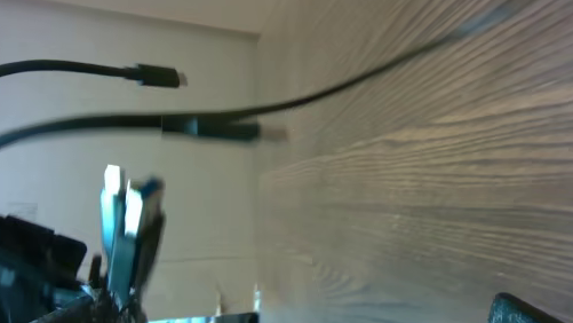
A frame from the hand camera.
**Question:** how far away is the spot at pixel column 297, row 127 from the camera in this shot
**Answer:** About 67.9 centimeters

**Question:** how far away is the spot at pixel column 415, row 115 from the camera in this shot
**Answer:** About 33.3 centimeters

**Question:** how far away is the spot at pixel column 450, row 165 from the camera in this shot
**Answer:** About 28.7 centimeters

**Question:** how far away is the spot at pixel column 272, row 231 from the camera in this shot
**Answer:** About 85.1 centimeters

